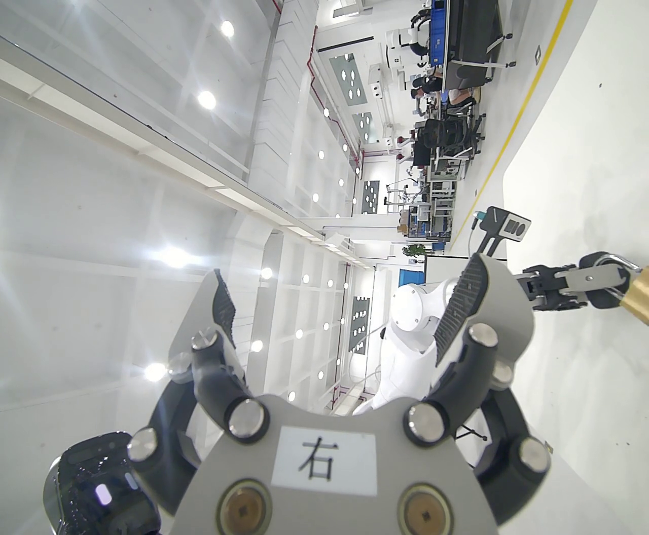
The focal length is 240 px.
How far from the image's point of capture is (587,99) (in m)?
0.299

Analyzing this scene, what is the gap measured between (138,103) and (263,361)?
455.6 cm

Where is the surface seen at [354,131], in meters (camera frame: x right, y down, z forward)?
(0.679, -3.638, 7.117)

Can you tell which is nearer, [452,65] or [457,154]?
[452,65]

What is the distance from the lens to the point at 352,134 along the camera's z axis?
7064 millimetres

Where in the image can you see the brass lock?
[639,301]

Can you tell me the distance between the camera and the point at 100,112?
238.1cm

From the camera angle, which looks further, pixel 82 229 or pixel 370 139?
pixel 370 139

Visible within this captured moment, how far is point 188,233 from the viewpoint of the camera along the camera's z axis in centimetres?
381.8

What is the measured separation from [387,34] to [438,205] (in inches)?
140.82

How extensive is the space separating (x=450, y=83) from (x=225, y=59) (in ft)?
13.078

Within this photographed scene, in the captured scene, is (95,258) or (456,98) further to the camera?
(456,98)

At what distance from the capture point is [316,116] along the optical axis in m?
6.057

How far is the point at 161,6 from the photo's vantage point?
10.257 feet

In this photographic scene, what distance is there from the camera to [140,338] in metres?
3.352

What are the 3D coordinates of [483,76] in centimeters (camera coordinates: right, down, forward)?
(214.0, -251.0, 326.7)

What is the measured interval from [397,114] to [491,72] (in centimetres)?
315.3

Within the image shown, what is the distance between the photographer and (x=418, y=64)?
11.996ft
